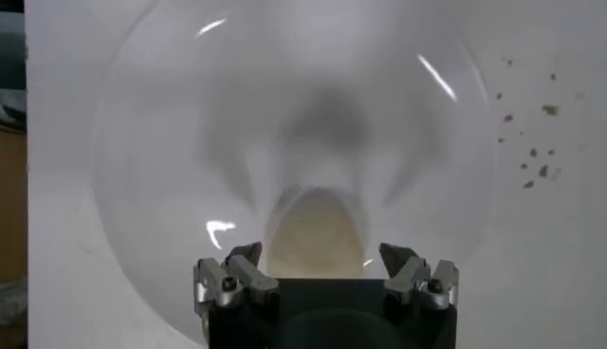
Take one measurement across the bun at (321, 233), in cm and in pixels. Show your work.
Real size ≈ 7.3 cm
Opposite edges: (274, 232), (358, 234)
Size in the image = √((358 − 274)² + (234 − 232)²) = 84 px
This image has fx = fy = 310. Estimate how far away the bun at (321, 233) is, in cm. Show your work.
Depth = focal length × real size ÷ size in the image = 310 × 7.3 ÷ 84 = 26.9 cm
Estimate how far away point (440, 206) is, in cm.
27.5
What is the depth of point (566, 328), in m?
0.30
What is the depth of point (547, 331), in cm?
29.6
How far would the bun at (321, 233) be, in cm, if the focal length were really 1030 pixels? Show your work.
Depth = focal length × real size ÷ size in the image = 1030 × 7.3 ÷ 84 = 89.5 cm
